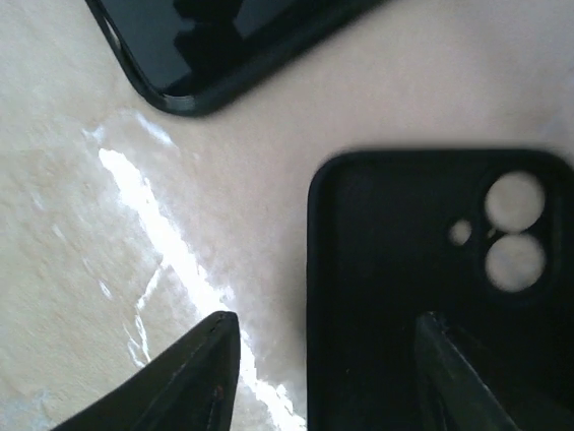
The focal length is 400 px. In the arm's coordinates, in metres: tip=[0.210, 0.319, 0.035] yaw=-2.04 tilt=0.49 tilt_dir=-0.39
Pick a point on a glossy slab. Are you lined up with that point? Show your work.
Glossy slab: at (254, 15)
Spot straight below the gripper: (331, 309)
Offset right in the picture: about -0.022 m
Offset up in the picture: about 0.086 m
Picture right, in the arm's axes = (cos(yaw), sin(yaw)) = (cos(-2.04), sin(-2.04)) = (-0.452, -0.892)
Picture up, in the arm's axes = (-sin(yaw), cos(yaw)) = (0.892, -0.452)
Move = offset right * picture right + offset up * picture up = -0.022 * (-0.452, -0.892) + 0.086 * (0.892, -0.452) = (0.087, -0.019) m
Goal = tip + move = (0.210, 0.319) + (0.087, -0.019) = (0.297, 0.300) m
Distance to move = sqrt(0.087^2 + (-0.019)^2) = 0.089 m
Lined up (within 0.02 m)? 0.089 >= 0.02, so no
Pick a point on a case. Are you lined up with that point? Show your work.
Case: at (386, 258)
Spot straight below the gripper: (331, 309)
Offset right in the picture: about 0.017 m
Offset up in the picture: about 0.015 m
Picture right, in the arm's axes = (cos(yaw), sin(yaw)) = (cos(-2.04), sin(-2.04)) = (-0.452, -0.892)
Picture up, in the arm's axes = (-sin(yaw), cos(yaw)) = (0.892, -0.452)
Move = offset right * picture right + offset up * picture up = 0.017 * (-0.452, -0.892) + 0.015 * (0.892, -0.452) = (0.006, -0.022) m
Goal = tip + move = (0.210, 0.319) + (0.006, -0.022) = (0.216, 0.297) m
Distance to move = sqrt(0.006^2 + (-0.022)^2) = 0.023 m
Lined up (within 0.02 m)? 0.023 >= 0.02, so no
